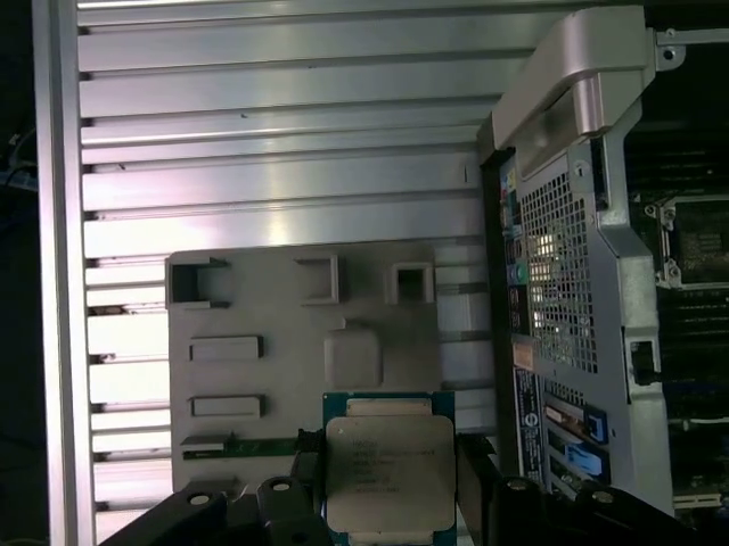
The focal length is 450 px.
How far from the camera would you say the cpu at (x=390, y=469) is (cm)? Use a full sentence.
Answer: The cpu at (x=390, y=469) sits 14.4 cm from the camera.
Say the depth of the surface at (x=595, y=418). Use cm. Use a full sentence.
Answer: The surface at (x=595, y=418) sits 22.7 cm from the camera.
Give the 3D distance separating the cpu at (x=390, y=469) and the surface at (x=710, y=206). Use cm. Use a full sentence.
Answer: In the real scene, the cpu at (x=390, y=469) and the surface at (x=710, y=206) are separated by 36.4 cm, point to point.
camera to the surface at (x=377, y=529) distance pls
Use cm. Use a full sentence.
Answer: The camera depth at the surface at (x=377, y=529) is 14.4 cm.
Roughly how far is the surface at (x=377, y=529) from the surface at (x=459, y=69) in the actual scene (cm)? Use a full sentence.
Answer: The Euclidean distance from the surface at (x=377, y=529) to the surface at (x=459, y=69) measures 35.8 cm.
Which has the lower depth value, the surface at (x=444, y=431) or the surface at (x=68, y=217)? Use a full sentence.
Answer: Depth-wise, of the surface at (x=444, y=431) and the surface at (x=68, y=217), the nearer is the surface at (x=444, y=431).
